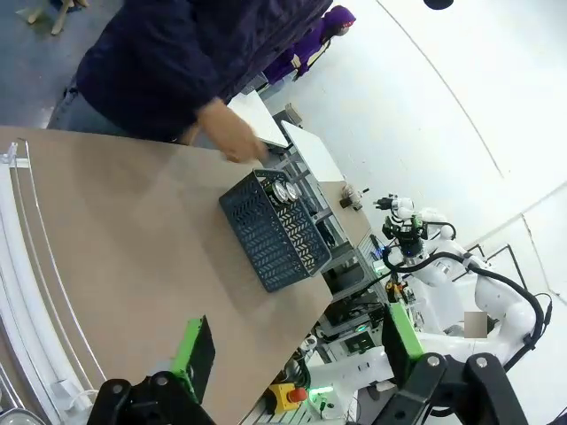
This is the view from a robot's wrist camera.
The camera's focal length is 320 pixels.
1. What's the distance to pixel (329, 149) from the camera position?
Along the camera's viewing axis, pixel (329, 149) is 434cm out.
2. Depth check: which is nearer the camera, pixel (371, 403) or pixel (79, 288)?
Looking at pixel (371, 403) and pixel (79, 288), what sits nearer the lens is pixel (79, 288).
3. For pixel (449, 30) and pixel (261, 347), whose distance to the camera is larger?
Comparing pixel (261, 347) and pixel (449, 30), the more distant object is pixel (449, 30).
